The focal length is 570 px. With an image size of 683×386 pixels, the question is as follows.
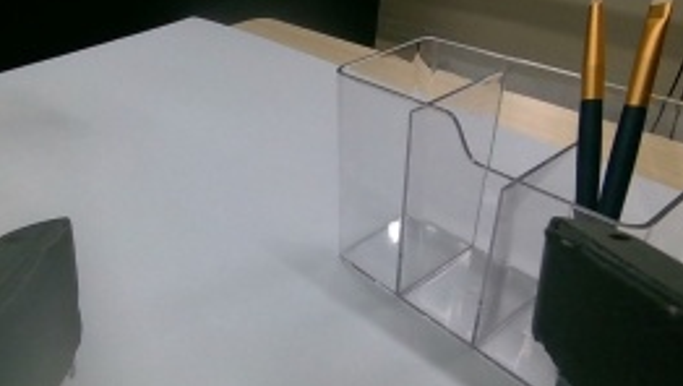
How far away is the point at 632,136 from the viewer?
207 mm

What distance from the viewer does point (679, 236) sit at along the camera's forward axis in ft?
0.636

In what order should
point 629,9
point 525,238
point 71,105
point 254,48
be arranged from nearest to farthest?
point 525,238
point 71,105
point 254,48
point 629,9

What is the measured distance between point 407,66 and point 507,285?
111 millimetres

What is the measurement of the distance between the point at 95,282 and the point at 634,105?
0.805ft

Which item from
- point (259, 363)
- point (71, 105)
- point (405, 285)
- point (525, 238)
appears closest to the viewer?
point (525, 238)

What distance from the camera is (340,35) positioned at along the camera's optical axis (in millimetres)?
1394

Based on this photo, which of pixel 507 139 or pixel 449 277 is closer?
pixel 449 277

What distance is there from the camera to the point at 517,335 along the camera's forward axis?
0.222 meters

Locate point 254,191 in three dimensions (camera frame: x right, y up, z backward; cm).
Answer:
(-5.4, 0.1, -34.6)

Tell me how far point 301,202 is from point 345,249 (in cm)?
6.1

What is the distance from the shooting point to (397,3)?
1.789m

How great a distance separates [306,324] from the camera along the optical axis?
0.833 ft

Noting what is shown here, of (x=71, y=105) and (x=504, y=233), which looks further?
(x=71, y=105)

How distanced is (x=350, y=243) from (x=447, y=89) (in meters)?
0.085

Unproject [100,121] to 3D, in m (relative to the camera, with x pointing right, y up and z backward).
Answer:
(-0.193, 0.058, -0.432)

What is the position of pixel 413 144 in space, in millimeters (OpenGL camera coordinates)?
(26, 18, -223)

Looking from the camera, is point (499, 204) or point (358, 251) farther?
point (358, 251)

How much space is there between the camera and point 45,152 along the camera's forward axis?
389 mm

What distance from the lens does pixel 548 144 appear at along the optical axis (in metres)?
0.254

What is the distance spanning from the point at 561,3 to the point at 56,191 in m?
1.401

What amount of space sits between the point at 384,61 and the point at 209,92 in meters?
0.251

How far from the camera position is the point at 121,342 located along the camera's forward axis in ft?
0.791
